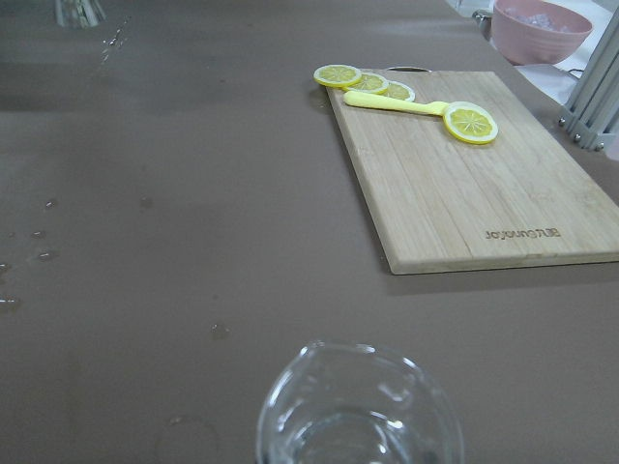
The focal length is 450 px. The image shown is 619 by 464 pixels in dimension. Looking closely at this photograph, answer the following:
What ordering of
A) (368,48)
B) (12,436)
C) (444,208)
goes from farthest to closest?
(368,48), (444,208), (12,436)

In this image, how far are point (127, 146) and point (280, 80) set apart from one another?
219 millimetres

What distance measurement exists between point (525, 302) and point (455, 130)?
0.205 m

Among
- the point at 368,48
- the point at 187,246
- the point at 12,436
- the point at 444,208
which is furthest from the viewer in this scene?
the point at 368,48

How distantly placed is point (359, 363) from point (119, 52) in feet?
1.686

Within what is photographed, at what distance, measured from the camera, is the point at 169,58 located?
0.581 m

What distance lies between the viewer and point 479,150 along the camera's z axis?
18.43 inches

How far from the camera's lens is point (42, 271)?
0.325m

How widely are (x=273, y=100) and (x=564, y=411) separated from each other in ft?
1.383

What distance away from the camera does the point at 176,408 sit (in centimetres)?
26.5

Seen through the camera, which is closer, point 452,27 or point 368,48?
point 368,48

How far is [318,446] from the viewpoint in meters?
0.250

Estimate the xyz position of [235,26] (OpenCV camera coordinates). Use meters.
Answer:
(-0.114, -0.309, 0.677)

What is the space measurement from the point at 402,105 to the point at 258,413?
0.368 metres

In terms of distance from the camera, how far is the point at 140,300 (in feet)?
1.037

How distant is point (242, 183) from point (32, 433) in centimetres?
24.9

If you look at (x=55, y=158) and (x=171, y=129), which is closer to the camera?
(x=55, y=158)

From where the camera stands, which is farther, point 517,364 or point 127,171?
point 127,171

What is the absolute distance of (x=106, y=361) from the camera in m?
0.282

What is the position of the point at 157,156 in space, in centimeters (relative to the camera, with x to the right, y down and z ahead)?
(-14.9, -7.2, 43.5)

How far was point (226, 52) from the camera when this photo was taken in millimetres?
612

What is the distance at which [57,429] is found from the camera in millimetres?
250

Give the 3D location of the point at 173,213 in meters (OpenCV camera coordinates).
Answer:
(-0.117, -0.015, 0.381)
